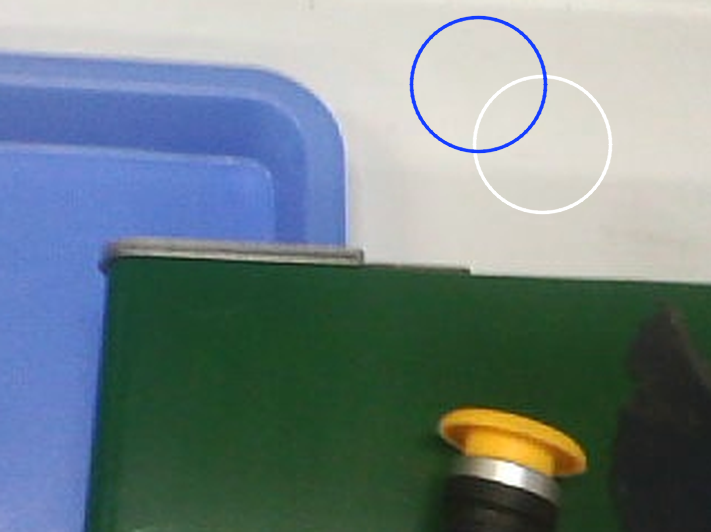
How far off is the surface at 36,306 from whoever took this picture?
15.0 inches
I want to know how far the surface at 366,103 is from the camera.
17.4 inches
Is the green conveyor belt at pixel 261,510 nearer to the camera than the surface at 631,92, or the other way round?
the green conveyor belt at pixel 261,510
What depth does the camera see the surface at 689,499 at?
4.1 inches
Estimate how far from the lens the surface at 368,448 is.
12.4 inches
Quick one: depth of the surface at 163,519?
11.8 inches
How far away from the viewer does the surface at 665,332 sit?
4.4 inches
